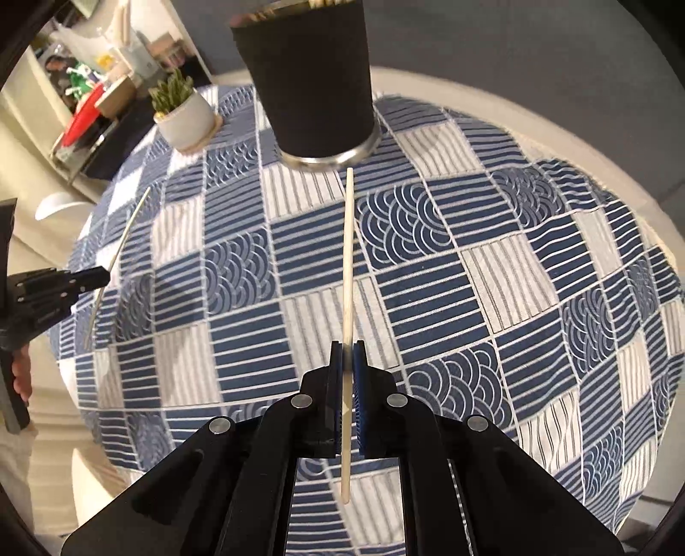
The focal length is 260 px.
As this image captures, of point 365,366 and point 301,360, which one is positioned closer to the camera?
point 365,366

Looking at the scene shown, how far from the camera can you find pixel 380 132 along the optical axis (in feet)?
0.87

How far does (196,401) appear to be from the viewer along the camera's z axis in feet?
0.65

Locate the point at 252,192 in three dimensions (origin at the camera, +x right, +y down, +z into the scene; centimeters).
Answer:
(-9.5, -10.1, 26.2)

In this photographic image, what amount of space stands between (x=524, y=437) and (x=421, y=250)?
0.19 metres

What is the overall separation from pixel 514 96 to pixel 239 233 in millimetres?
402

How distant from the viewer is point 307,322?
21.1 cm

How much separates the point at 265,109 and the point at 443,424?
0.27 meters

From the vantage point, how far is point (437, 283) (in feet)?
0.68

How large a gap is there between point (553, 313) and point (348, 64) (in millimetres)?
282

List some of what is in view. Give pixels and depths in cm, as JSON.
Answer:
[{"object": "black holder", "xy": [308, 77], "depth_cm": 15.9}, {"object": "blue-and-white patchwork cloth", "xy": [428, 265], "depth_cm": 21.2}]

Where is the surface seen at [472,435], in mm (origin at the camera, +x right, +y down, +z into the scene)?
(38, 44, 61)

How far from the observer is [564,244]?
0.638 feet

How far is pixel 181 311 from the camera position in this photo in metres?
0.23

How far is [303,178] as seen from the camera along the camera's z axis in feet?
0.85

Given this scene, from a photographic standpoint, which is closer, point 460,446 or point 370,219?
point 460,446

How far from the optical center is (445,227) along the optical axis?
0.22 meters

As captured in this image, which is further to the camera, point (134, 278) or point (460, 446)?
point (134, 278)
